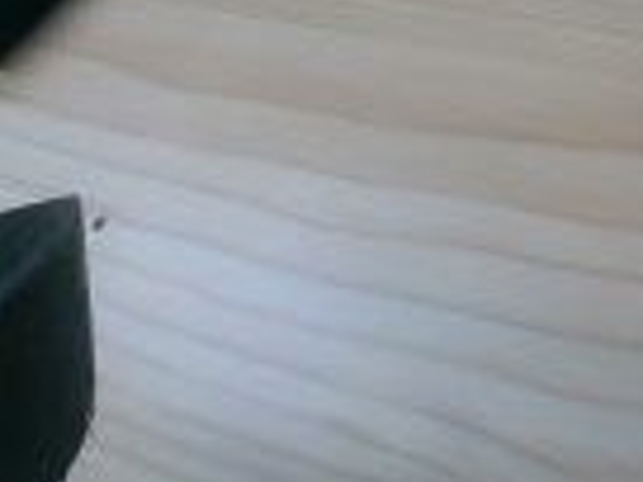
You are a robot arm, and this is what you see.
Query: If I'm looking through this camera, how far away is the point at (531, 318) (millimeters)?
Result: 144mm
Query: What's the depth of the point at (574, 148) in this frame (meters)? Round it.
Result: 0.16m
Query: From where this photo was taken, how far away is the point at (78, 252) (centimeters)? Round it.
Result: 10cm
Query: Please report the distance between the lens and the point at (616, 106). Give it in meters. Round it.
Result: 0.16m
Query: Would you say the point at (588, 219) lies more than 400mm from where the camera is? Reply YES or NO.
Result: NO
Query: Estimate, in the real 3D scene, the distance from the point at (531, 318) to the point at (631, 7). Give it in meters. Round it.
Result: 0.07m
